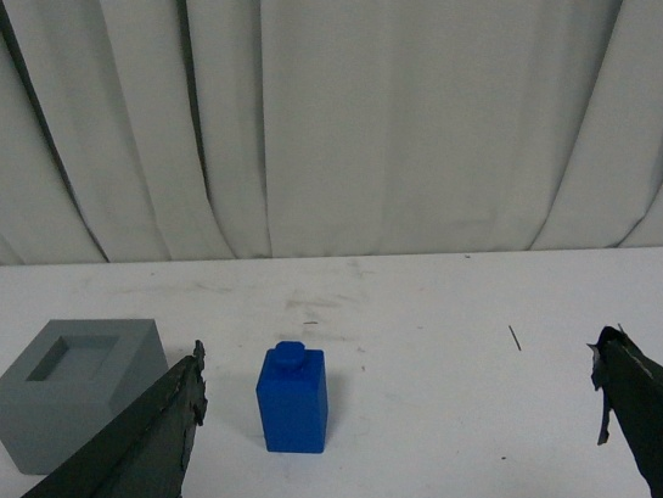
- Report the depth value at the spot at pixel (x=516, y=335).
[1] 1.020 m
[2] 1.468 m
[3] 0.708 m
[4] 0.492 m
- 4
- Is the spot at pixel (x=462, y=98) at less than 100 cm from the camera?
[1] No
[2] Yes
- 2
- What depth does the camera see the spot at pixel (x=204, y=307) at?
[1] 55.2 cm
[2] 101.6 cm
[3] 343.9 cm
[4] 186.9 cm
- 1
